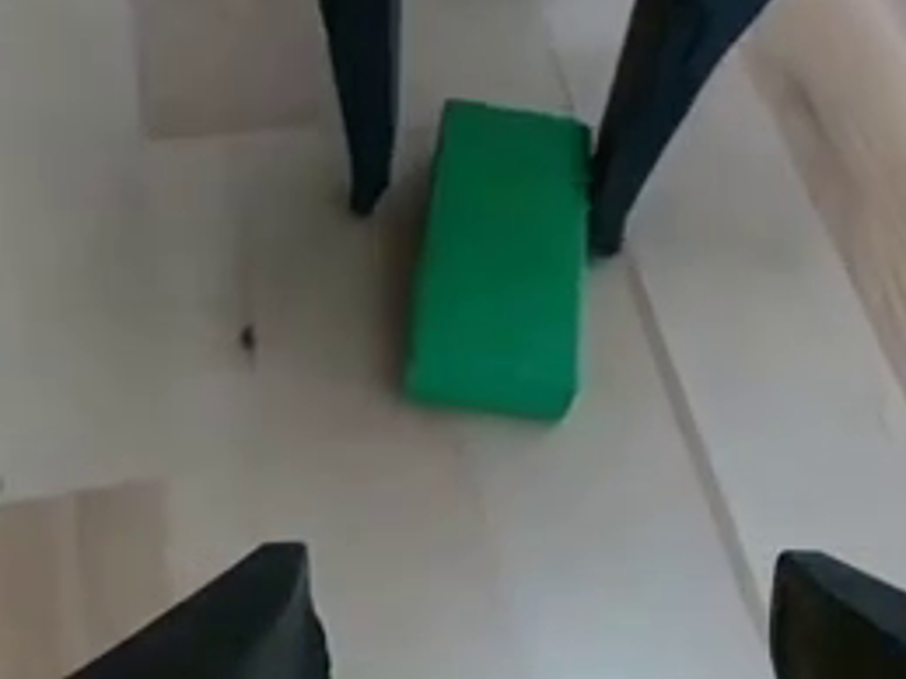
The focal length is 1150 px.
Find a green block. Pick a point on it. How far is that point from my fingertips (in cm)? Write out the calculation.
Where the fingertips would meet: pixel (555, 595), depth: about 10.9 cm
Green block: pixel (505, 239), depth: about 20.7 cm
Ahead = object depth - fingertip depth = 20.7 - 10.9 = 9.8 cm
Right of the fingertips: about 0.1 cm
Down from the fingertips: about -4.7 cm
Total distance = sqrt(ahead^2 + right^2 + down^2) = sqrt(9.8^2 + 0.1^2 + (-4.7)^2) = 10.9 cm
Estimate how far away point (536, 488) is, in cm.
19.8
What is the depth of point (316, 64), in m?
0.241
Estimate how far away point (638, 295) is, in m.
0.222
